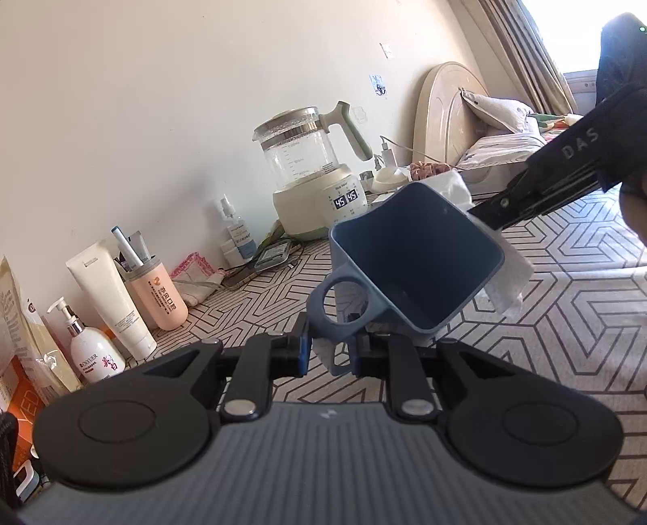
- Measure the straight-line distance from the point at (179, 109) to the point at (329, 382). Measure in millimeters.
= 589
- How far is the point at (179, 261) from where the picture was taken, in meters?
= 0.534
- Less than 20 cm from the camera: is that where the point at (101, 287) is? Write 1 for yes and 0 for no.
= 0
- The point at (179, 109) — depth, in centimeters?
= 52.7
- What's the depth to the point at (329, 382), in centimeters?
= 21.9
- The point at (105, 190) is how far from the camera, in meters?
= 0.435
